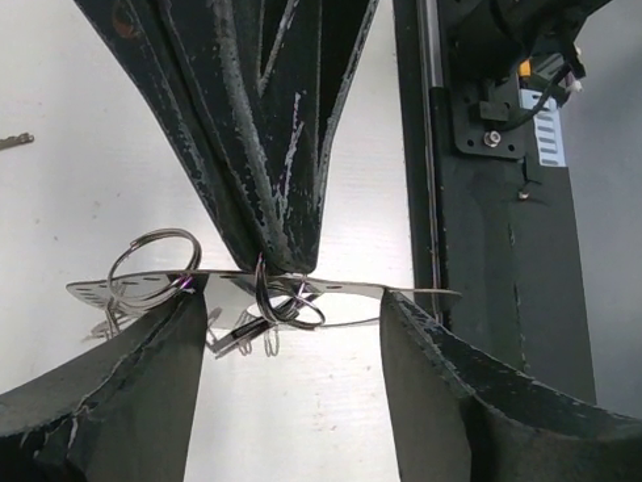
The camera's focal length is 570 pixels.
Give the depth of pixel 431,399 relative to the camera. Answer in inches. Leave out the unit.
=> 3.7
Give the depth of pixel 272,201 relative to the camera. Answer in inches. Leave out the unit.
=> 4.3
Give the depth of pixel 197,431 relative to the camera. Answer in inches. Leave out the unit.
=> 14.6
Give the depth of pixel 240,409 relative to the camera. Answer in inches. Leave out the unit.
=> 15.1
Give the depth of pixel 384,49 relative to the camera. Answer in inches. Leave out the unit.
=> 19.0
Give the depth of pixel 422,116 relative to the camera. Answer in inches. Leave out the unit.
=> 19.1
